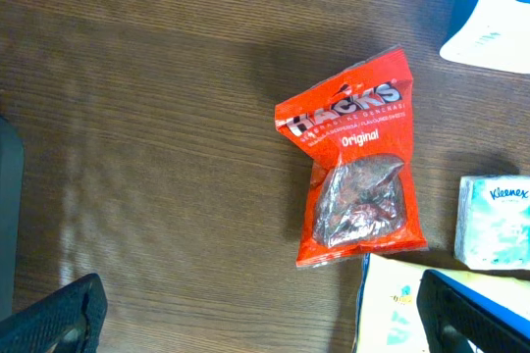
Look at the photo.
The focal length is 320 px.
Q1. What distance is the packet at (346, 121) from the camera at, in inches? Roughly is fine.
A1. 9 in.

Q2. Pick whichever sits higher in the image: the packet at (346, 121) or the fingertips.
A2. The packet at (346, 121).

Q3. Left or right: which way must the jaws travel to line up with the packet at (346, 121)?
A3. Right.

